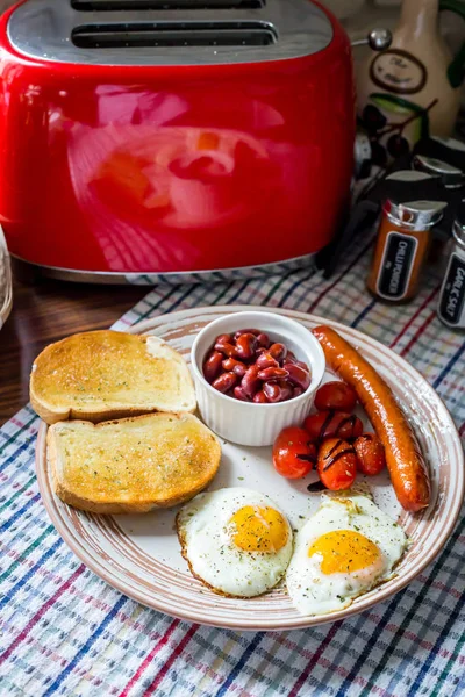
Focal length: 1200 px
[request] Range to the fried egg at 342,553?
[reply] 72.0 centimeters
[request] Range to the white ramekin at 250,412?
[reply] 78.2 centimeters
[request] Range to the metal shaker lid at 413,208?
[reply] 88.7 centimeters
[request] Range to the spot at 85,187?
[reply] 84.9 centimeters
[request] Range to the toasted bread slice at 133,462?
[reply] 76.8 centimeters
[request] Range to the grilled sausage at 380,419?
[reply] 80.3 centimeters
